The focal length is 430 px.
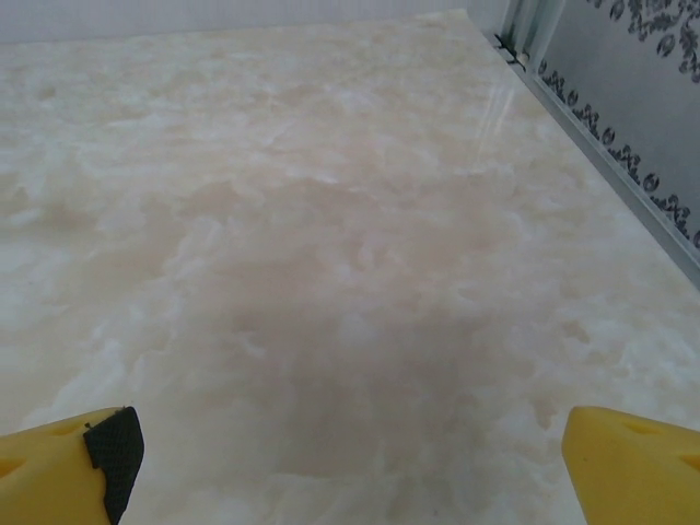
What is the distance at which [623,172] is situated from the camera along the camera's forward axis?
1.151ft

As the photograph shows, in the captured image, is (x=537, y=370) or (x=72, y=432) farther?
(x=537, y=370)

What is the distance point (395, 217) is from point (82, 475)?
20.6 cm

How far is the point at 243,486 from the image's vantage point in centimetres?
16.6

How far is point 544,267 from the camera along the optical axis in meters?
0.24

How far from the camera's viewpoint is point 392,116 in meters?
0.32

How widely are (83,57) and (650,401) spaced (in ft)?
1.49

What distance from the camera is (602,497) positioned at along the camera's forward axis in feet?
0.27

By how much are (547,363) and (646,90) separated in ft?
0.84

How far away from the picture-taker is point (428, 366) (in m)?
0.20

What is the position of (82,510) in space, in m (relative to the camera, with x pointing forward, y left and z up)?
(0.075, 0.047, -0.043)

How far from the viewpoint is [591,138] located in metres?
0.38

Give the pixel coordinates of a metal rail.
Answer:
[609,168]

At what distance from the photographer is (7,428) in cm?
17.6

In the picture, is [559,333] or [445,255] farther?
[445,255]

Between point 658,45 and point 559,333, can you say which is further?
point 658,45

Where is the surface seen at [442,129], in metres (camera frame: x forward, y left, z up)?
(0.309, -0.066, 0.099)

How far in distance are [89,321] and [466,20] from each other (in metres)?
0.42
